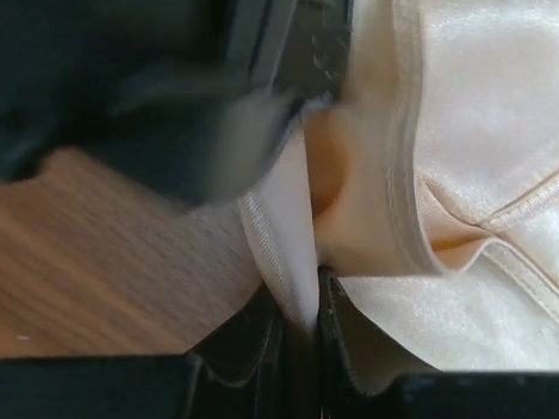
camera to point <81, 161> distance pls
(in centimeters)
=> Roughly 14.9 cm
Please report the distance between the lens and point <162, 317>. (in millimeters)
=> Roughly 162 mm
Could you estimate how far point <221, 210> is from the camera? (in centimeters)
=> Roughly 14.9 cm
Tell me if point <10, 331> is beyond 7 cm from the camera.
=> Yep
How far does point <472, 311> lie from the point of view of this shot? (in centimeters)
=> Roughly 14.2 cm
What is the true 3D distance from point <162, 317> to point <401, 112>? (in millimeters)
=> Roughly 103 mm
